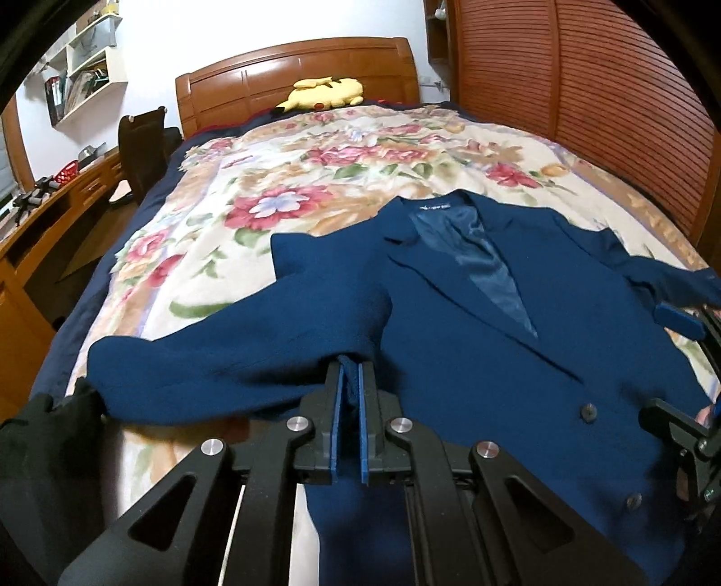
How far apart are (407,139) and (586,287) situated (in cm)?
73.3

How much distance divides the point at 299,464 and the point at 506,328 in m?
0.23

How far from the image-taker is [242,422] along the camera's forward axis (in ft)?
0.63

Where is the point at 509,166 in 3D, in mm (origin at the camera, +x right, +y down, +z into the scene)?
(383, -338, 546)

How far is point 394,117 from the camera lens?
1.04 meters

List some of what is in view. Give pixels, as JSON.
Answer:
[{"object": "black garment", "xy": [41, 433]}]

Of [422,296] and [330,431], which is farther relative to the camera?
[422,296]

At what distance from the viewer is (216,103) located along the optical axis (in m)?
1.10

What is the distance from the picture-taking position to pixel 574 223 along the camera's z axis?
36.2cm

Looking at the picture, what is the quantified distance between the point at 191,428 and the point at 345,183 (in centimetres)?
49.7

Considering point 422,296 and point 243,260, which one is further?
point 243,260

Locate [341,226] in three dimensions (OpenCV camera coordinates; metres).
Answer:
(-0.018, -0.114, 0.400)

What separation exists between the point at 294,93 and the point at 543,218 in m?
1.34

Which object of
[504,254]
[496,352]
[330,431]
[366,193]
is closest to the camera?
[330,431]

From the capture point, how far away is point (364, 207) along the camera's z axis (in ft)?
1.44

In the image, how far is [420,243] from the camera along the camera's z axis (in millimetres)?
336

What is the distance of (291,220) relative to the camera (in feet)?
1.40

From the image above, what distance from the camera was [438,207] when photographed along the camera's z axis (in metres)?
0.40
